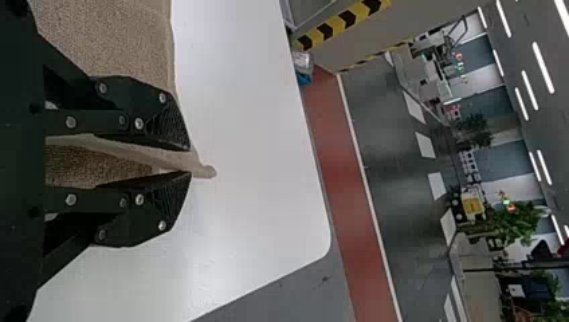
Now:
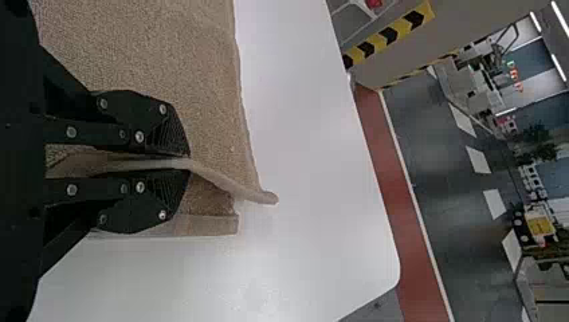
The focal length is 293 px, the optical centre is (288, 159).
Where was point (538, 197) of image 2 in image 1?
[474, 180]
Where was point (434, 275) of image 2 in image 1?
[378, 250]
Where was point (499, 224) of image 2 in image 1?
[439, 204]
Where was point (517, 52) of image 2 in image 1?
[465, 46]
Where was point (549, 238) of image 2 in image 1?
[479, 216]
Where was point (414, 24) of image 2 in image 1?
[371, 10]
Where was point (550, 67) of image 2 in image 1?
[491, 62]
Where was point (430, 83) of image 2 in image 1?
[386, 70]
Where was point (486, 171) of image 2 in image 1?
[431, 155]
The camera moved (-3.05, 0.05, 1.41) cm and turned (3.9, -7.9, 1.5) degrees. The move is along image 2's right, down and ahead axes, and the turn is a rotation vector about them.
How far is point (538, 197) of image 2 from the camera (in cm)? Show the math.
Same point in image 1: (474, 180)
Lens distortion: small
Without the rotation = (474, 180) rotated by (-3.9, 7.9, -1.5) degrees = (539, 198)
Parallax in x = 539 - 538 = 1 px, too small to triangulate
Depth ≈ 1195.3 cm
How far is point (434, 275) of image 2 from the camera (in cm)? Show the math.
Same point in image 1: (378, 250)
Lens distortion: small
Without the rotation = (378, 250) rotated by (-3.9, 7.9, -1.5) degrees = (430, 275)
Parallax in x = 430 - 434 = -4 px, too small to triangulate
Depth ≈ 259.8 cm
